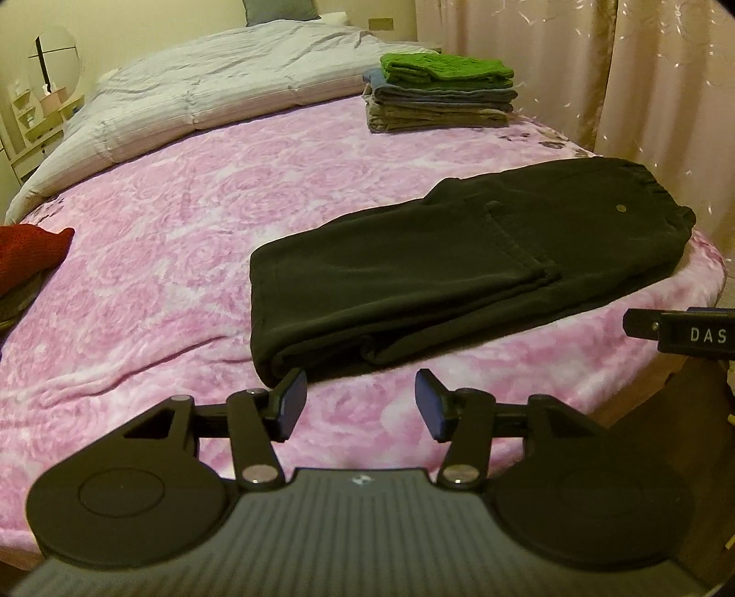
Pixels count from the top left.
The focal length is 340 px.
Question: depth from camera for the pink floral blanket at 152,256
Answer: ~42.5 cm.

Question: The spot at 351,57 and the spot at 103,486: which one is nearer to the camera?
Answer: The spot at 103,486.

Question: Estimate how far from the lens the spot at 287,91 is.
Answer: ~81.3 cm.

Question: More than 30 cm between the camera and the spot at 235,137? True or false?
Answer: True.

